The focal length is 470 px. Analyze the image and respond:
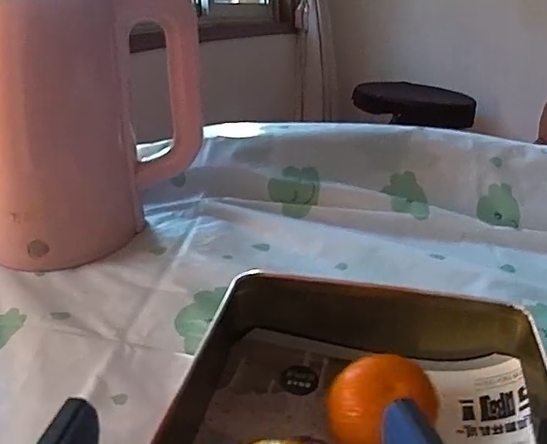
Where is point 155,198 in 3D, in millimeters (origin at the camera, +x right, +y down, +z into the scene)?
(-109, -23, 418)

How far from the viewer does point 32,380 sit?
0.688 feet

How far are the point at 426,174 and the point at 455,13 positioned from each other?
7.297ft

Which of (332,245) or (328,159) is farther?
(328,159)

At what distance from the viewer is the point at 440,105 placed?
6.310 ft

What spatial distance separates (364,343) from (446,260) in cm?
11.5

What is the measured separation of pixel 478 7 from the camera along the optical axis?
2094 mm

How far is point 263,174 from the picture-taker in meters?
0.40

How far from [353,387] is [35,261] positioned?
252mm

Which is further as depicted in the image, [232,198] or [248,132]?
[248,132]

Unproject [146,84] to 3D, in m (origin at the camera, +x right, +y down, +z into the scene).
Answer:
(-0.400, -0.451, 1.408)

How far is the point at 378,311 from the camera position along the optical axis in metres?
0.22

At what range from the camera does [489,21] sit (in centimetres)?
209.5

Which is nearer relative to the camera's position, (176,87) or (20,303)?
(20,303)

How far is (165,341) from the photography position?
0.24 meters

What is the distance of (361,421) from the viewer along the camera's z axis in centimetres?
16.8

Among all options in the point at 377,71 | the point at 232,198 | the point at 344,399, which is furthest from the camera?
the point at 377,71

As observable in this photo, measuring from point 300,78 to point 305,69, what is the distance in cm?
7.5

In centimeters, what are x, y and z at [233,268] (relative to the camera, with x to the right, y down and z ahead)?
(-2.8, 3.2, 31.5)

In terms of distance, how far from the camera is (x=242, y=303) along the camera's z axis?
22.7cm

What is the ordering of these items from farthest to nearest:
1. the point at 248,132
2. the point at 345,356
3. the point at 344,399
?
the point at 248,132 → the point at 345,356 → the point at 344,399

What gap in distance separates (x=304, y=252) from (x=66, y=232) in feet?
0.58

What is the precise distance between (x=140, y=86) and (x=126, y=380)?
133.4 cm
